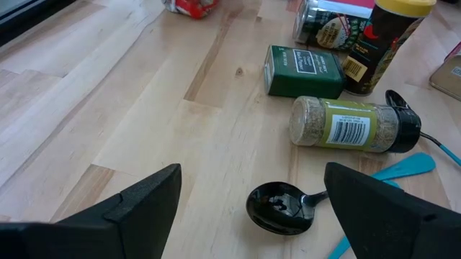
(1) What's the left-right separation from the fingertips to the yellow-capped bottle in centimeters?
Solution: right by 14.3 centimeters
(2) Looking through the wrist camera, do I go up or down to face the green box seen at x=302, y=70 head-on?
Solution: up
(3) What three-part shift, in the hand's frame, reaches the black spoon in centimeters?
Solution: right by 2.2 centimeters; down by 4.8 centimeters; forward by 3.5 centimeters
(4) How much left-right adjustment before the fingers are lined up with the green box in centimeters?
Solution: right by 6.4 centimeters
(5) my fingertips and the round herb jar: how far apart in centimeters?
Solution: 12.3 centimeters
